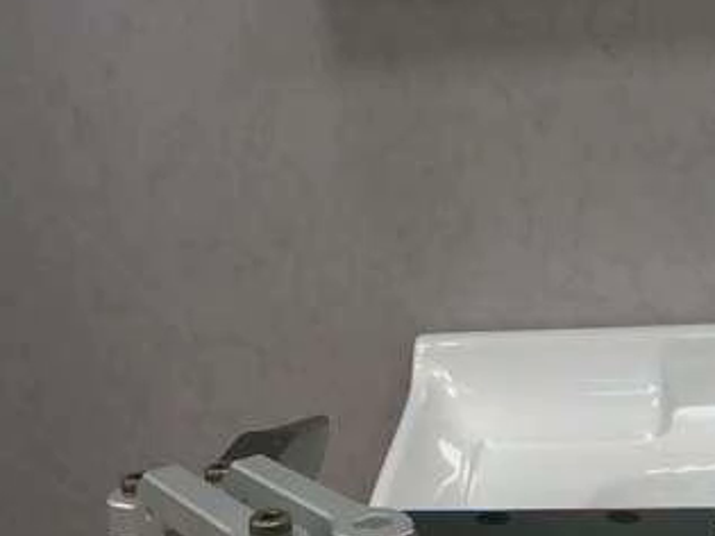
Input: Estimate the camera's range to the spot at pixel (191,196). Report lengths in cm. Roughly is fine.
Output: 80 centimeters
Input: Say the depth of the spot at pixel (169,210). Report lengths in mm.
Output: 812 millimeters
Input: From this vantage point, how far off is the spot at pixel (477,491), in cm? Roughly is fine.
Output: 67 centimeters
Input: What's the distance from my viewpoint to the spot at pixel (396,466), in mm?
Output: 621 millimeters
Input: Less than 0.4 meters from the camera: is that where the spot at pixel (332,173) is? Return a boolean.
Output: False
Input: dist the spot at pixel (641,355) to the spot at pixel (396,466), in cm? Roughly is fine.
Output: 25 centimeters
